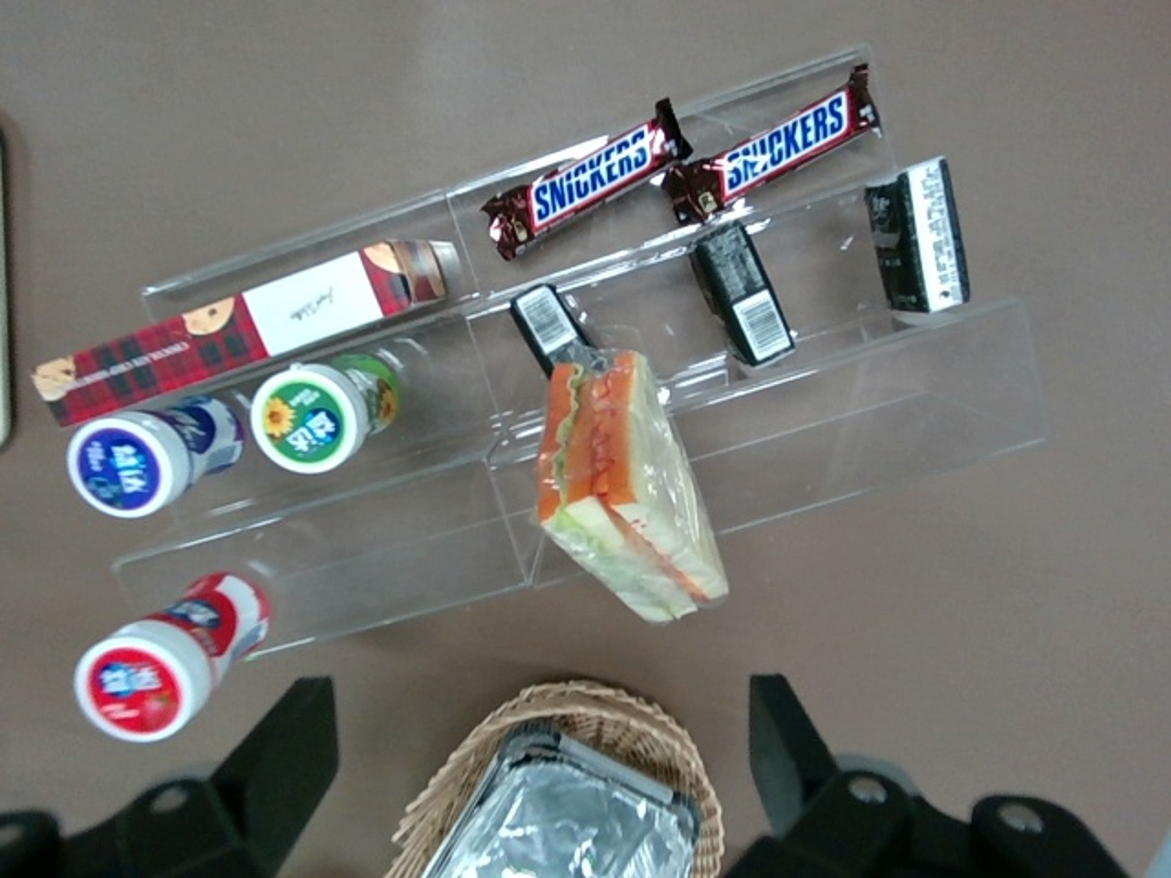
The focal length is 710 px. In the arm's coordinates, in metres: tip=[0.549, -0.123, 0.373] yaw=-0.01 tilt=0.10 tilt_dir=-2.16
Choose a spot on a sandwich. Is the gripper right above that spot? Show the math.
Sandwich: at (624, 485)
Where the gripper would land: (585, 514)
Gap right in the image ≈ 0.015 m
Gap up in the image ≈ 0.012 m
Image right, in the arm's axes = (cos(yaw), sin(yaw)) = (cos(-0.01), sin(-0.01)) = (1.000, -0.010)
Image up, in the arm's axes = (-sin(yaw), cos(yaw)) = (0.010, 1.000)
Move = gap right · image right + gap up · image up = 0.015 · (1.000, -0.010) + 0.012 · (0.010, 1.000) = (0.015, 0.012) m
Target = tip + move = (0.549, -0.123) + (0.015, 0.012) = (0.564, -0.111) m
Length of the move = √(0.015² + 0.012²) = 0.019 m
Lined up (within 0.02 m)? 0.019 < 0.02, so yes
